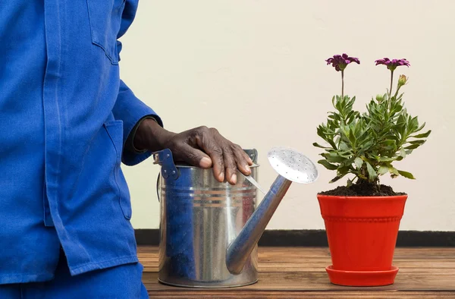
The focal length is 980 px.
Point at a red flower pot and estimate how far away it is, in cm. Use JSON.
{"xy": [362, 237], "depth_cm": 191.3}
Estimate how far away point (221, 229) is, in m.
1.877
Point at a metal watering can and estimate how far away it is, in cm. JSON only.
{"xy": [218, 218], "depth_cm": 187.5}
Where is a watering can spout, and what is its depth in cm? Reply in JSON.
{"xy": [270, 203], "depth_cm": 177.5}
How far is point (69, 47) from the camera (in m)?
1.625
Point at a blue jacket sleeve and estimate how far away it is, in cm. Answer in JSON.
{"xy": [131, 121], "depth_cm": 189.3}
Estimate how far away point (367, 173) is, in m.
1.969
